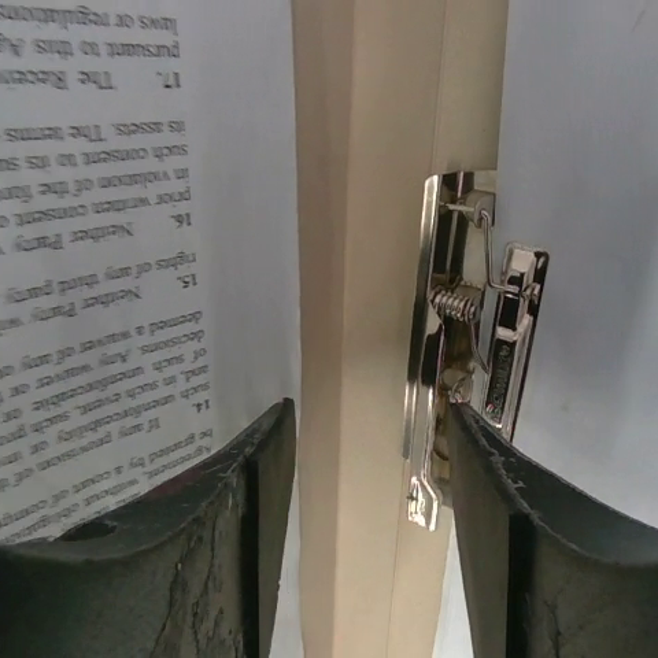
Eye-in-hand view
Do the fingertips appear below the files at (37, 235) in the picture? yes
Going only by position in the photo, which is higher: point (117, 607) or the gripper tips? the gripper tips
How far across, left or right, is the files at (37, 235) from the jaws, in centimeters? 5.8 centimeters left
